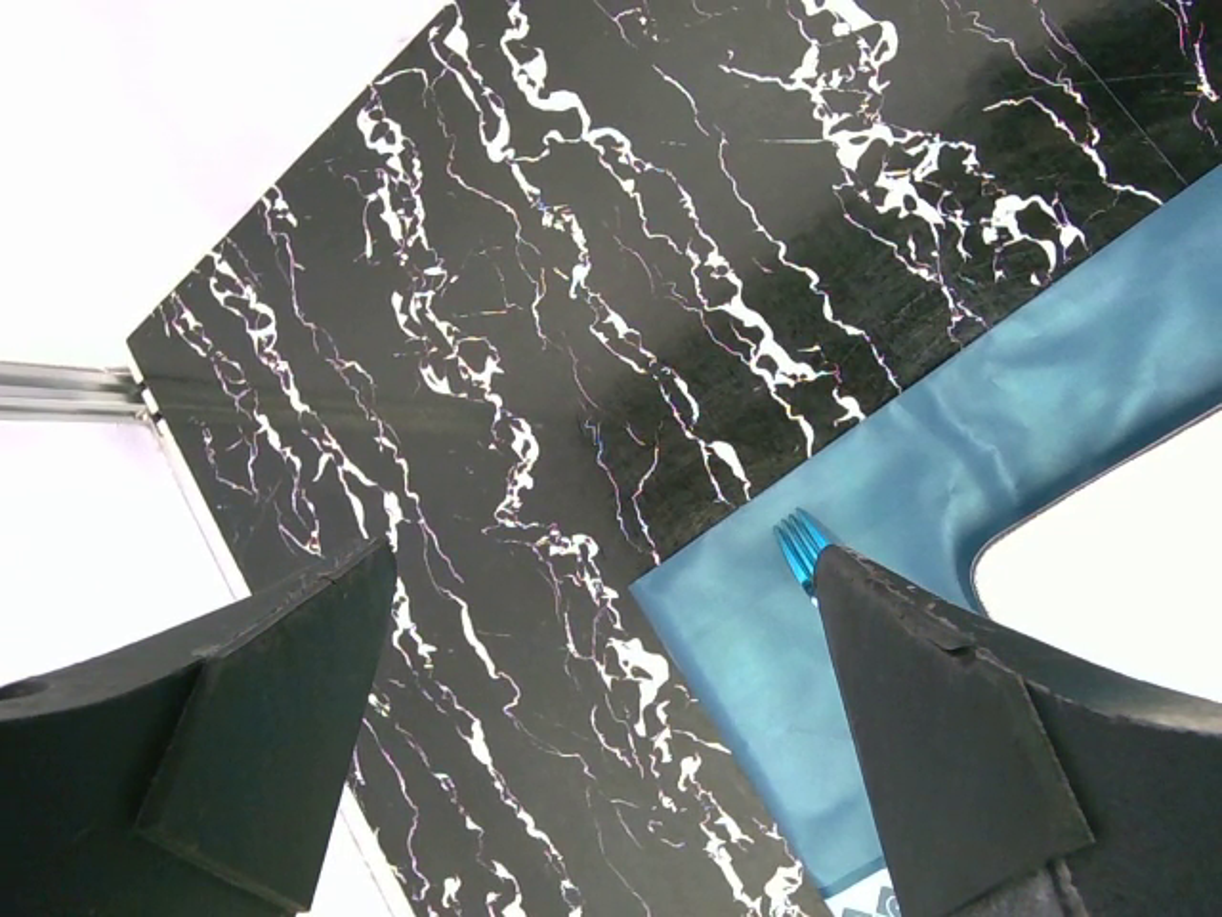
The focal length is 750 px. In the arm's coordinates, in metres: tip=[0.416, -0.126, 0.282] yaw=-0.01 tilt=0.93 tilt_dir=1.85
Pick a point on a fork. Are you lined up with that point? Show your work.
Fork: at (799, 535)
Where the gripper would land if lowered straight down: (782, 508)
Error right in the image: about 0.010 m
Error up in the image: about -0.014 m
Image right, in the arm's axes = (cos(yaw), sin(yaw)) = (cos(-0.01), sin(-0.01)) = (1.000, -0.010)
Image up, in the arm's axes = (-sin(yaw), cos(yaw)) = (0.010, 1.000)
Move = error right * image right + error up * image up = 0.010 * (1.000, -0.010) + (-0.014) * (0.010, 1.000) = (0.010, -0.014) m
New position = tip + move = (0.416, -0.126) + (0.010, -0.014) = (0.426, -0.140) m
Distance to move = sqrt(0.010^2 + (-0.014)^2) = 0.017 m
Lined up (within 0.02 m)? 0.017 < 0.02, so yes
